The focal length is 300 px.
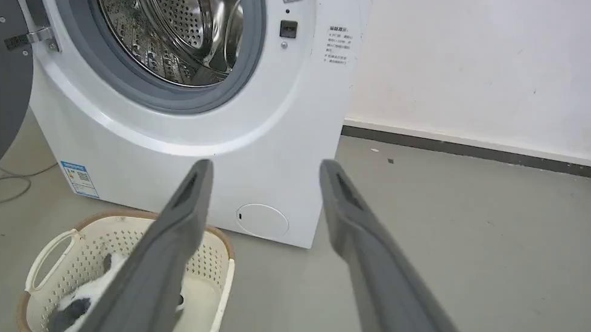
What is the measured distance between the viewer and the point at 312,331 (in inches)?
21.95

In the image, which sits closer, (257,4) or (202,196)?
(202,196)

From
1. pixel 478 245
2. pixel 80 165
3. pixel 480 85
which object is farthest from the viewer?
pixel 480 85

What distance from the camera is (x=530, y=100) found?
2.924 feet

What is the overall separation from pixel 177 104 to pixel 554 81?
0.994 m

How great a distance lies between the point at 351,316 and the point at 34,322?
52.8cm

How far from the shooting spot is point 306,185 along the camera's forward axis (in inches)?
21.06

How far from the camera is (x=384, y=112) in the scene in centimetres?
96.9

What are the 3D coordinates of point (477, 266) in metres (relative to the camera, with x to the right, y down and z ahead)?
(0.408, 0.227, 0.712)

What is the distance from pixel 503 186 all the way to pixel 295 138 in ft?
2.553

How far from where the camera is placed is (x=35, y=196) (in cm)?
69.5

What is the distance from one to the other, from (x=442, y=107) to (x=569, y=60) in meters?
0.322

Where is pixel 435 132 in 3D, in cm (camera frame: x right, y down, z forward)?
(44.4, -10.9, 98.7)

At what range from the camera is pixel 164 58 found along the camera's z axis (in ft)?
2.444

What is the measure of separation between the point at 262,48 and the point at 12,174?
855 millimetres

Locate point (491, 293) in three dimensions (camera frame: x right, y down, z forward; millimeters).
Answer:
(410, 268, 665)

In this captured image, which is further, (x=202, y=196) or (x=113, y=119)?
(x=113, y=119)

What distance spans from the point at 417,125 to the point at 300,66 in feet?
2.240

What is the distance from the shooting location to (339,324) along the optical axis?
22.68 inches

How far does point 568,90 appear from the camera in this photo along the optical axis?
2.833 ft

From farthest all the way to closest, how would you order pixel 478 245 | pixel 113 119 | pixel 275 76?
1. pixel 478 245
2. pixel 113 119
3. pixel 275 76

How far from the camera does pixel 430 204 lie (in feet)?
2.783

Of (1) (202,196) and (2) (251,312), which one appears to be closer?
(1) (202,196)
